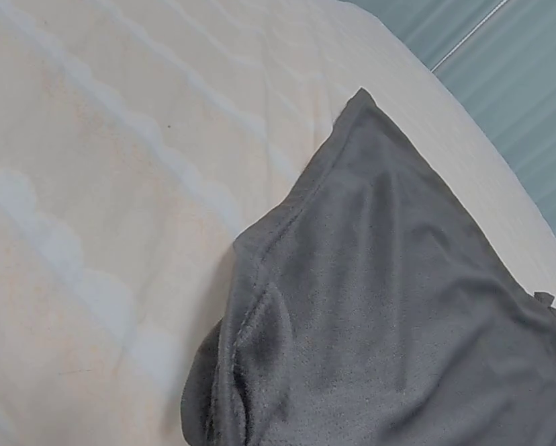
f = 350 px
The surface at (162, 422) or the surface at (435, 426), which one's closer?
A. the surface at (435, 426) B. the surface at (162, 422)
B
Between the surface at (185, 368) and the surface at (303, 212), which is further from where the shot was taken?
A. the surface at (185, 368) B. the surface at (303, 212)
B
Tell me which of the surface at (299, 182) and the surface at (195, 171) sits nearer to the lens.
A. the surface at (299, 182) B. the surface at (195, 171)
B
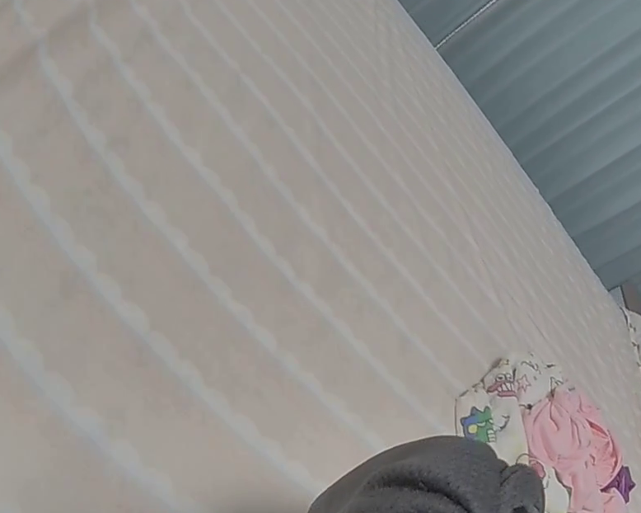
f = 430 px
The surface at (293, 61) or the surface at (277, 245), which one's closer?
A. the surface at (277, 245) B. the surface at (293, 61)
A
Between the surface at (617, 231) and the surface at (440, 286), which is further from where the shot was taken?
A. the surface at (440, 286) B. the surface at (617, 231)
B
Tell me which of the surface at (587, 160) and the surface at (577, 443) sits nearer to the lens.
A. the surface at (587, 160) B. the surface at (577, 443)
B
